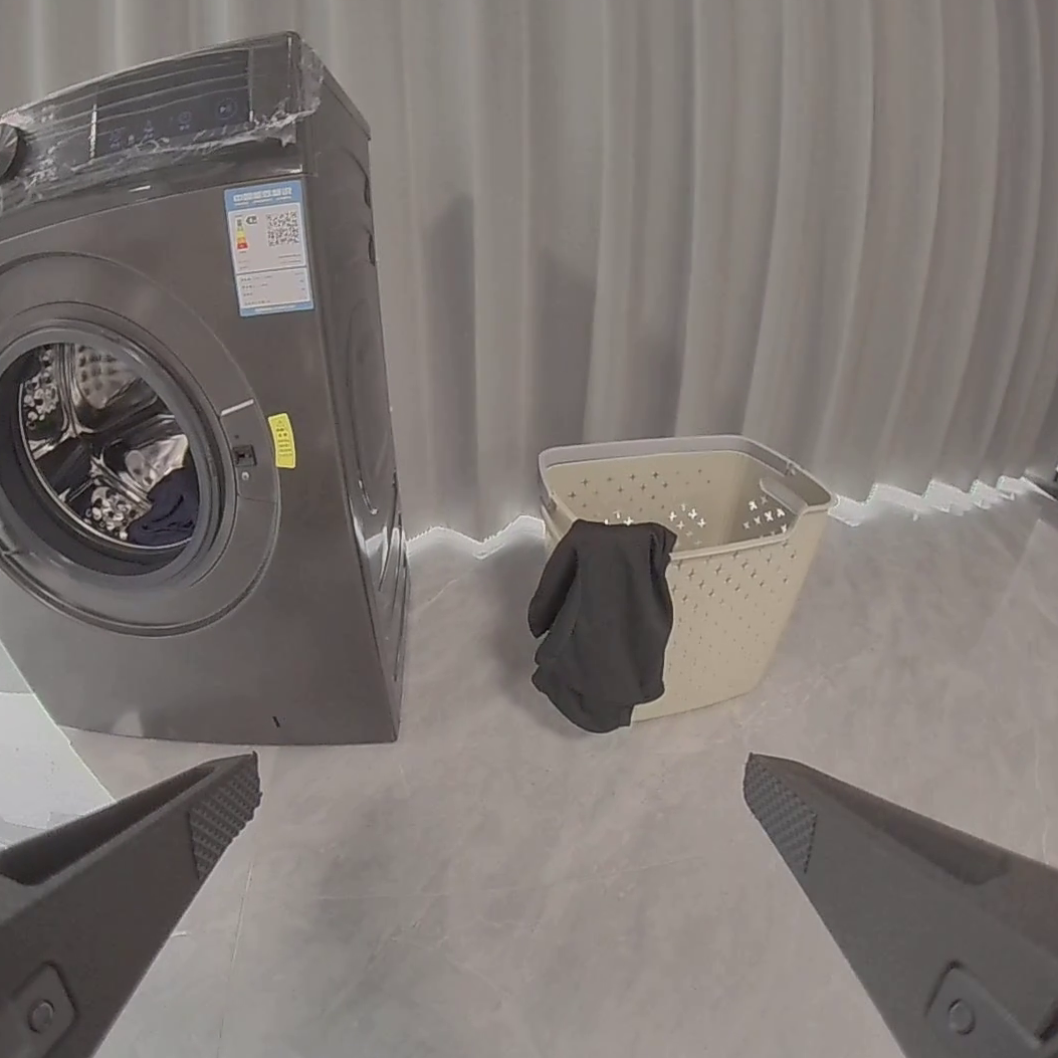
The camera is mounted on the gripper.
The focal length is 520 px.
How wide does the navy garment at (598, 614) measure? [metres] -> 0.172
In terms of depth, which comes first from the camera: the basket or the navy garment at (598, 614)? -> navy garment
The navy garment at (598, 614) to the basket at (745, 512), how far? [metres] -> 0.414
